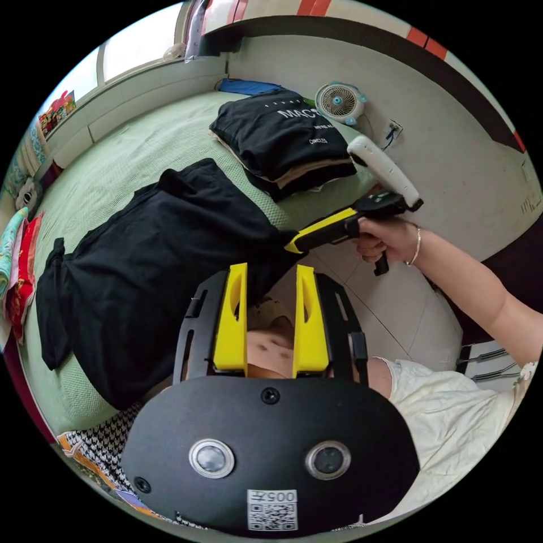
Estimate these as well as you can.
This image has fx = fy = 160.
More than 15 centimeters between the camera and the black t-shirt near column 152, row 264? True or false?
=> true
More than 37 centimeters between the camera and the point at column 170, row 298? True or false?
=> false
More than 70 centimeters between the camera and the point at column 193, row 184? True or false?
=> false
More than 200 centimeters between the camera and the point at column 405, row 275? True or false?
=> false
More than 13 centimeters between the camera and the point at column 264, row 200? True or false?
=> true
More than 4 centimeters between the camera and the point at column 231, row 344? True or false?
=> true
